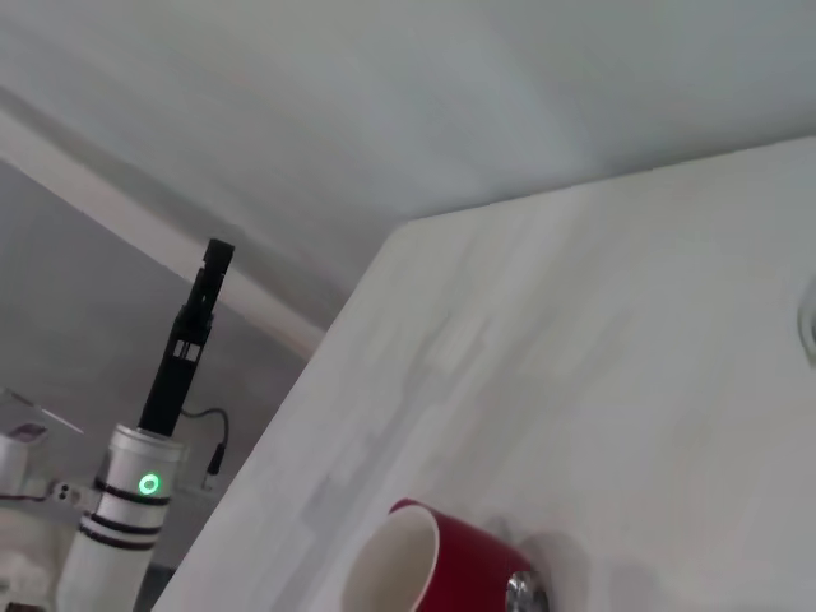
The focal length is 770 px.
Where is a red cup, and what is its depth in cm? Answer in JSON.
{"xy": [457, 561], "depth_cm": 37.6}
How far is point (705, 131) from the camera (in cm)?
55.3
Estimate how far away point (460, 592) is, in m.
0.368
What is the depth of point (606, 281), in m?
0.545
